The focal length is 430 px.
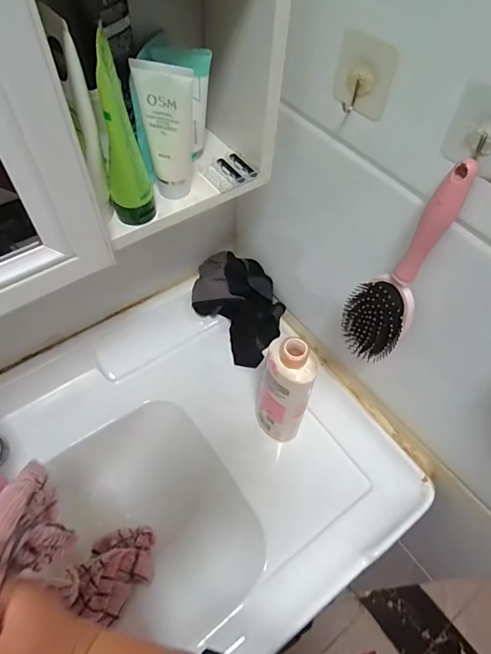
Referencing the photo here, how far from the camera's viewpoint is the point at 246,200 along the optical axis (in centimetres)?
64.9

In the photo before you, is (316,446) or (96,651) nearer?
(96,651)

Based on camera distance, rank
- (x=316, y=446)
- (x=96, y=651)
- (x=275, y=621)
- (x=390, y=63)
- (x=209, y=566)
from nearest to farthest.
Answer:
(x=96, y=651) < (x=390, y=63) < (x=275, y=621) < (x=209, y=566) < (x=316, y=446)

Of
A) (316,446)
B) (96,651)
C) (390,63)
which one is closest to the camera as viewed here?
(96,651)

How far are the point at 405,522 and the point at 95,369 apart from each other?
47.5 cm

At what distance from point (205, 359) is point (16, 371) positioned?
26.8 centimetres

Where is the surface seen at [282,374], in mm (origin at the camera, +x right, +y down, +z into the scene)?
(41, 52, 470)

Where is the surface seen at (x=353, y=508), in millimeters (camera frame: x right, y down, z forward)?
(140, 237, 556)

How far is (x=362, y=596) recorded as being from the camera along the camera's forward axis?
118.8 centimetres

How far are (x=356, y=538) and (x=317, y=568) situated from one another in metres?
0.06

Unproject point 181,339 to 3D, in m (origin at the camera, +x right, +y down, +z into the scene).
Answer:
(-0.103, 0.020, 0.683)

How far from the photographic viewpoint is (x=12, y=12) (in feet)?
0.71

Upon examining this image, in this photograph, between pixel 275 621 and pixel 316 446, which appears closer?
pixel 275 621

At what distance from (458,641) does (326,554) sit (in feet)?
3.32

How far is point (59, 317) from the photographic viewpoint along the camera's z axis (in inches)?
23.57

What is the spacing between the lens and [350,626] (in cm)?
117.9

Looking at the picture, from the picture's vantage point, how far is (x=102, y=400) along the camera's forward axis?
2.143 ft

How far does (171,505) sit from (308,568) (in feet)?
0.73

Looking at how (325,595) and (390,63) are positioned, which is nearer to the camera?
(390,63)

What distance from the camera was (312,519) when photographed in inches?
21.84

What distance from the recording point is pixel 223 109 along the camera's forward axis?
451 millimetres

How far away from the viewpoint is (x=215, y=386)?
67.2 centimetres

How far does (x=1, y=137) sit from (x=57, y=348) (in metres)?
0.40
